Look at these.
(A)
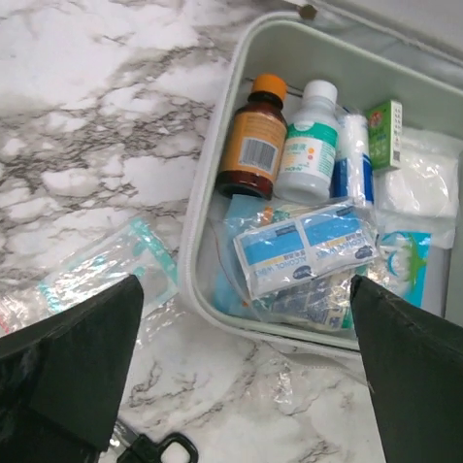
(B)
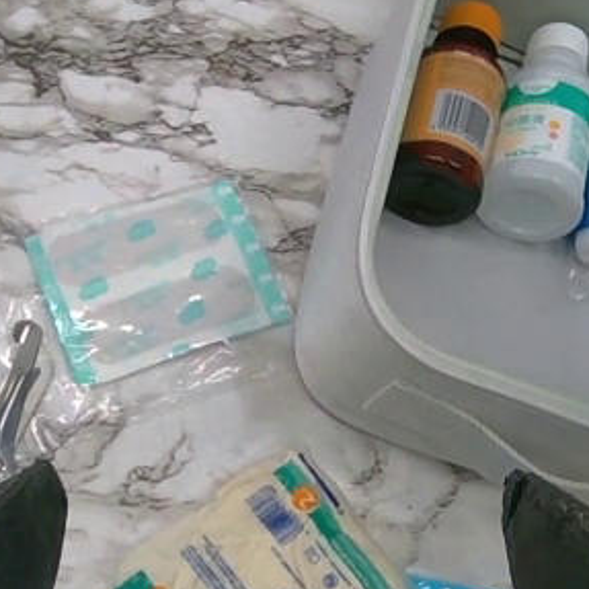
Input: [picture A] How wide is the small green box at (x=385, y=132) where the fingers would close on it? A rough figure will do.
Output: approximately 0.03 m
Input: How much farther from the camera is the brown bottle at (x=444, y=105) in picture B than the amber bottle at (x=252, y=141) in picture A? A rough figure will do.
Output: 0.05 m
